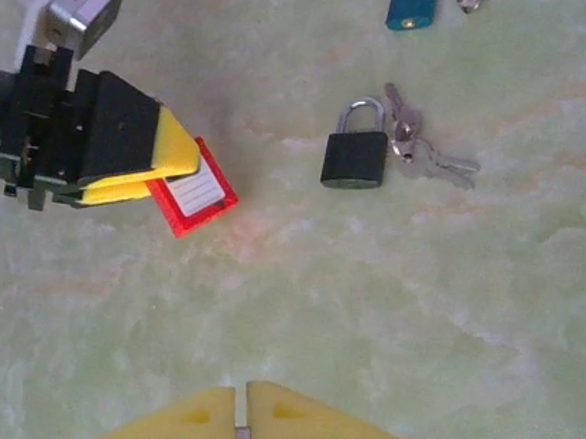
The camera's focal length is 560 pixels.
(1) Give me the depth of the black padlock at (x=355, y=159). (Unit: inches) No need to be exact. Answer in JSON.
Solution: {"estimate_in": 12}
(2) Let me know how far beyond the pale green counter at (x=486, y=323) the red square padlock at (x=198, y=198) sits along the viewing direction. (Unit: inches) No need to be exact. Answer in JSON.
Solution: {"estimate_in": 2}
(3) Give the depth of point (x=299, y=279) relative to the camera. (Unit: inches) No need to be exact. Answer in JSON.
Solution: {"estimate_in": 12}
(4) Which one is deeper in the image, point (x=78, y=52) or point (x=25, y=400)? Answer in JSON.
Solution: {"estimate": "point (x=25, y=400)"}
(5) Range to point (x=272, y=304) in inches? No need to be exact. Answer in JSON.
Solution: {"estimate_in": 12}
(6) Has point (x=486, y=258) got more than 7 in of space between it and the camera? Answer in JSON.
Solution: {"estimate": true}
